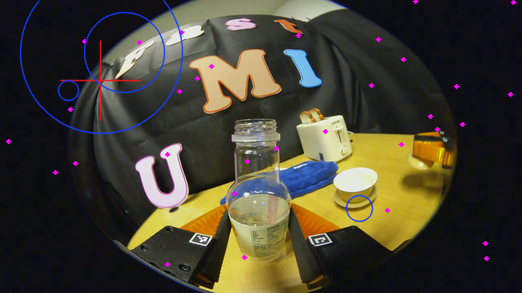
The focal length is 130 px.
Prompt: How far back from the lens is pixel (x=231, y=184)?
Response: 50.6 centimetres

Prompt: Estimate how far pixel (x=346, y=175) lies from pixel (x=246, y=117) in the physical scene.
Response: 43.5 centimetres

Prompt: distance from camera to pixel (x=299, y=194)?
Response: 28.5 centimetres

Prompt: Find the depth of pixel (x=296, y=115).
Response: 56.6 centimetres

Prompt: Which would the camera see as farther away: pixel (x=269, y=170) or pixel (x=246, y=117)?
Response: pixel (x=246, y=117)

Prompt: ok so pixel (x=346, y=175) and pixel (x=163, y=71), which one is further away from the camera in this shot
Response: pixel (x=163, y=71)

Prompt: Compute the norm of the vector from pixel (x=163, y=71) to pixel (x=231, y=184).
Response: 68.5 centimetres

